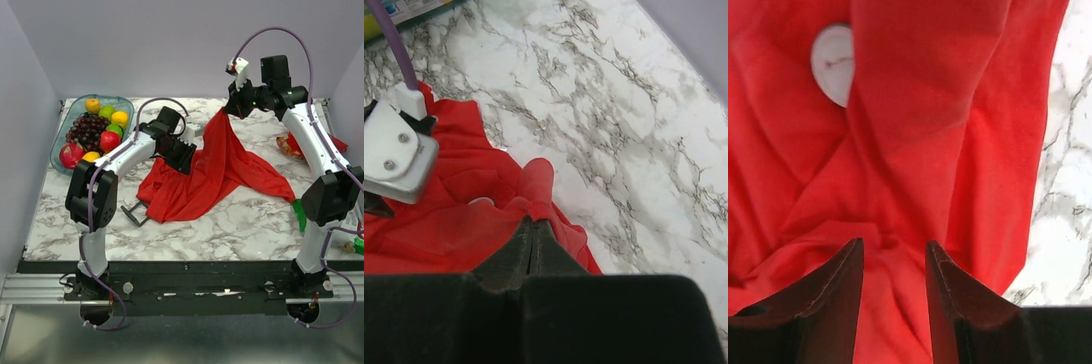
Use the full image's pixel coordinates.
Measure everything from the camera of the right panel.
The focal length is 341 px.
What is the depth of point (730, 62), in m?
0.168
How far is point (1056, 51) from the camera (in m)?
0.247
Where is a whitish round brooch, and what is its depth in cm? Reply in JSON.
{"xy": [834, 63], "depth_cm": 18.0}
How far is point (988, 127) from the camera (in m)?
0.223
